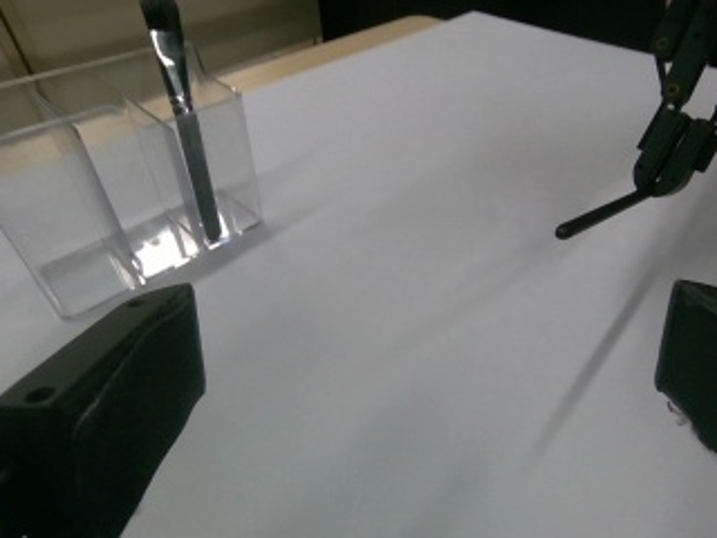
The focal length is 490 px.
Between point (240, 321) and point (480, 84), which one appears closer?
point (240, 321)

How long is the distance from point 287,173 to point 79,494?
1.050 feet

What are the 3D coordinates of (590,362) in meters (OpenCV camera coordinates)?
(0.113, 0.045, 0.230)

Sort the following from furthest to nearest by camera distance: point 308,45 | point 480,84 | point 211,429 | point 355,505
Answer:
1. point 308,45
2. point 480,84
3. point 211,429
4. point 355,505

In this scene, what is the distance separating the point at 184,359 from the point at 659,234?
0.31 metres

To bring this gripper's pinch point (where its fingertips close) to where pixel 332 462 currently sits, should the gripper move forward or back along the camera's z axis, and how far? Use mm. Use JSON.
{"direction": "forward", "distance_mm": 85}

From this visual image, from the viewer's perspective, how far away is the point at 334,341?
24.5 cm

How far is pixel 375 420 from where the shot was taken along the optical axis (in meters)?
0.21

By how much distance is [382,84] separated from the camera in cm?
48.4

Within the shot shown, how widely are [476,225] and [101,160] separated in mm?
213

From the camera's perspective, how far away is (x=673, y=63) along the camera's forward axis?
0.22 meters

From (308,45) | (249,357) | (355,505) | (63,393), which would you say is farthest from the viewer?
(308,45)

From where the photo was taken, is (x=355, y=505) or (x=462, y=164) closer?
(x=355, y=505)

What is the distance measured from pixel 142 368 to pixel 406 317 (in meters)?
0.19

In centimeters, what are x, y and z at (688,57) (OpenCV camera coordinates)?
(15.2, -9.7, 21.4)

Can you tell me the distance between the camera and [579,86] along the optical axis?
46.7cm

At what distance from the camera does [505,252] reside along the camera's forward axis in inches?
11.47

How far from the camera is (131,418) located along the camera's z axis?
70mm

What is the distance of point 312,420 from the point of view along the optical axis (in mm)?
214

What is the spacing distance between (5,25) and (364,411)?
4.743 feet

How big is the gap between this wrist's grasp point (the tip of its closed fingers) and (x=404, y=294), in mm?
155

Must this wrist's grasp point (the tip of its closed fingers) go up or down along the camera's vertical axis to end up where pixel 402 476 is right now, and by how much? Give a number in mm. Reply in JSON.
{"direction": "down", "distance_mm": 76}

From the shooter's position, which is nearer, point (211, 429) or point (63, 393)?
point (63, 393)

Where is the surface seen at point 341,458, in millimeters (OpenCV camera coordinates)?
(-7, 78, 200)

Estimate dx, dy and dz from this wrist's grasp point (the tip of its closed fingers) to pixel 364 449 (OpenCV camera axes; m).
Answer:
(-0.013, 0.068, 0.089)

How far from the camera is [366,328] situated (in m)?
0.25

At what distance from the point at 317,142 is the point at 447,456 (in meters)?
0.28
